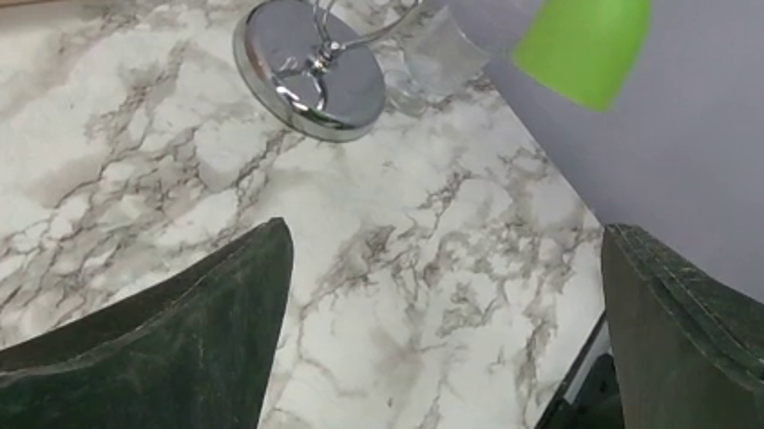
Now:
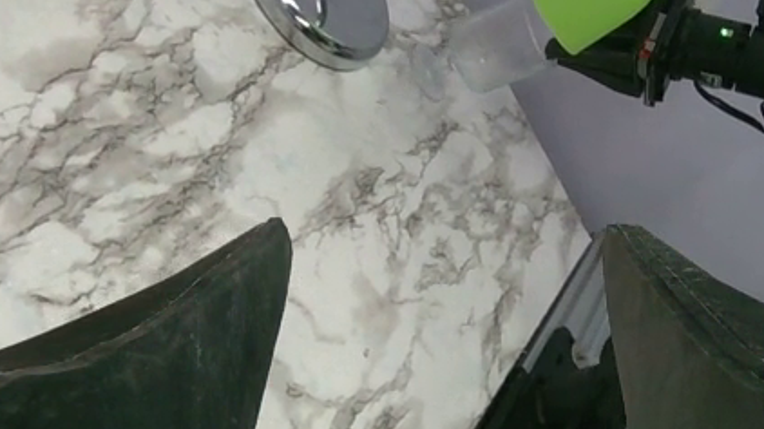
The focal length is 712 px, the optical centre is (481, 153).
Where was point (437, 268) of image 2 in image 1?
[459, 313]
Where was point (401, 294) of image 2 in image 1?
[422, 342]
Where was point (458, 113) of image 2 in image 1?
[470, 161]
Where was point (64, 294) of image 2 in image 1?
hidden
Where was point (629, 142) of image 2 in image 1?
[650, 161]
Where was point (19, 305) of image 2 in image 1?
hidden
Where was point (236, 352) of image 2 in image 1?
on the gripper
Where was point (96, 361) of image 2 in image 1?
on the gripper
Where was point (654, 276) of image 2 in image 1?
on the gripper
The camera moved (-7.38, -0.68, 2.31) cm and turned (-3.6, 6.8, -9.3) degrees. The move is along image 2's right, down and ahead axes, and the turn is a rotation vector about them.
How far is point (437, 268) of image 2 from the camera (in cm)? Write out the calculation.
Match in image 1: (459, 313)
Lens distortion: small
With the camera's turn undone = (459, 313) rotated by (3.6, -6.8, 9.3) degrees = (353, 256)
Parallax in x = 353 - 437 = -84 px
Pixels from centre = 353 - 481 = -128 px
Depth = (focal length · move right - pixels from centre · move ahead) / parallax = (712 · (-7.38) - (-128) · 2.31) / (-84) = (-5254.56 - (-295.68)) / (-84) = -4958.88 / (-84) = 59.0 cm
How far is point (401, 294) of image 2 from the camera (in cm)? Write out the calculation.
Match in image 1: (422, 342)
Lens distortion: small
With the camera's turn undone = (422, 342) rotated by (3.6, -6.8, 9.3) degrees = (311, 279)
Parallax in x = 311 - 401 = -90 px
Pixels from centre = 311 - 481 = -170 px
Depth = (focal length · move right - pixels from centre · move ahead) / parallax = (712 · (-7.38) - (-170) · 2.31) / (-90) = (-5254.56 - (-392.7)) / (-90) = -4861.86 / (-90) = 54.0 cm
